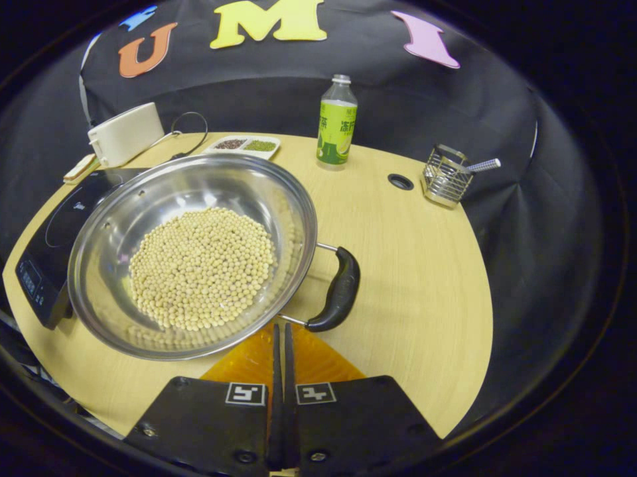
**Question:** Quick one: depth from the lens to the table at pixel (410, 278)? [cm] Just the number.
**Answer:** 24.4

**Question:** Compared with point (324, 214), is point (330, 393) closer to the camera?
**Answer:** Yes

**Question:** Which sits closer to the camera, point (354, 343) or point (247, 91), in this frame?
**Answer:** point (354, 343)

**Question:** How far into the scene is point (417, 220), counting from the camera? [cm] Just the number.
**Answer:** 32.0

